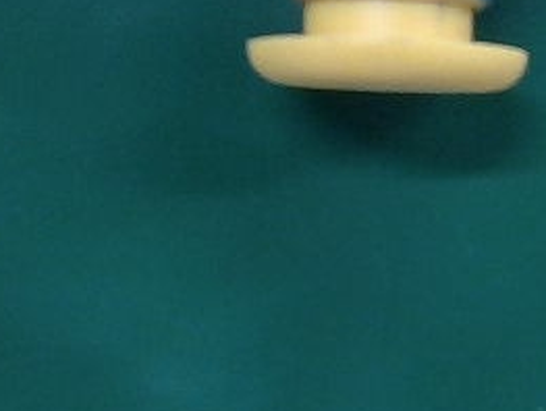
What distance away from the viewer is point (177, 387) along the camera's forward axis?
161 millimetres

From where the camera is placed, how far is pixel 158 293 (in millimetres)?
159

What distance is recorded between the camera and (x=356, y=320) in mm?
158

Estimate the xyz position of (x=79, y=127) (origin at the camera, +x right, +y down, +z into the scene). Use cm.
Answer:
(-3.0, -1.2, 15.5)

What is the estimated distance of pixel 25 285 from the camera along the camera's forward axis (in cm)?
15.9

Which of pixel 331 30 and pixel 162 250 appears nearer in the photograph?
pixel 331 30

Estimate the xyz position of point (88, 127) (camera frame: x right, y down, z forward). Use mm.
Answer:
(-28, -12, 155)

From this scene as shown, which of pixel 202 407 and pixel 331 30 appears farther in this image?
pixel 202 407

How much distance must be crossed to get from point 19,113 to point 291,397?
0.206 feet

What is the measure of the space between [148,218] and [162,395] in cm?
3.0

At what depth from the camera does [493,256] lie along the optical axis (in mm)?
154

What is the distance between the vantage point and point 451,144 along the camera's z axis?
15.2 centimetres

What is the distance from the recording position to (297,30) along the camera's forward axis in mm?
150

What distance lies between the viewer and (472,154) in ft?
0.498

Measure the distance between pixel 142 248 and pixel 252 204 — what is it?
0.019 metres

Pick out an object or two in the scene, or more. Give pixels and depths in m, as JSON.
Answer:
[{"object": "yellow button", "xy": [391, 59], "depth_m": 0.129}]
